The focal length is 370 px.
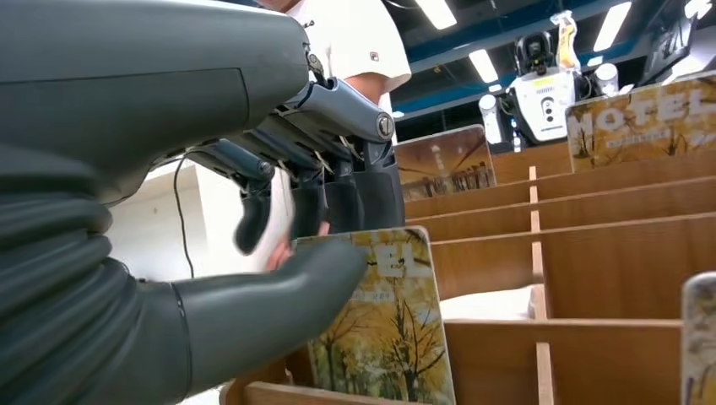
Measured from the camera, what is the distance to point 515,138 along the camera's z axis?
180.6cm

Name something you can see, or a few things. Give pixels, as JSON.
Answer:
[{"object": "room key card", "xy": [383, 325]}]

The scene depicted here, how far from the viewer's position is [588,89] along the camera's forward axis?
1.69m

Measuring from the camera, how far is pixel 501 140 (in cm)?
181.8
